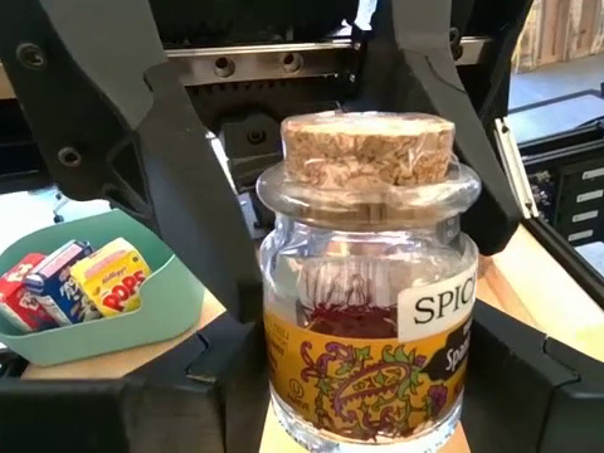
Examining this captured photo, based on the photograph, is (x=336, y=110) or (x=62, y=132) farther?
(x=336, y=110)

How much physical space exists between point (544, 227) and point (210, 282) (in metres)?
0.591

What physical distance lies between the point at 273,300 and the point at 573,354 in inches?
2.02

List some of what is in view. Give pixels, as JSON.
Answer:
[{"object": "cork-stoppered glass spice jar", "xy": [364, 269]}]

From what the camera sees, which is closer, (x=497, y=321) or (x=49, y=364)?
(x=497, y=321)

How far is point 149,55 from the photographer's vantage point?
84mm

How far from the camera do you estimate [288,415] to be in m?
0.076

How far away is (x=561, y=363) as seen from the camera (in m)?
0.062

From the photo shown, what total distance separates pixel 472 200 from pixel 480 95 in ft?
0.351

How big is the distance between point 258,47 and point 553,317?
17.87 inches

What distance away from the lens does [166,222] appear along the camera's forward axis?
8.0 cm

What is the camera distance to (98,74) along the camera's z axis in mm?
79

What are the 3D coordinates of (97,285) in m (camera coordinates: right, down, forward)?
(-0.244, 0.070, 0.493)

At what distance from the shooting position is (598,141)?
0.643m

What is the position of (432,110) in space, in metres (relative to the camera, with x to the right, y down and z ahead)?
(0.029, -0.026, 0.089)

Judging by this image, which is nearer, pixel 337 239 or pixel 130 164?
pixel 337 239

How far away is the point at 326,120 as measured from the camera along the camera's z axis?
72 mm

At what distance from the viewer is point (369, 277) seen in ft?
0.207
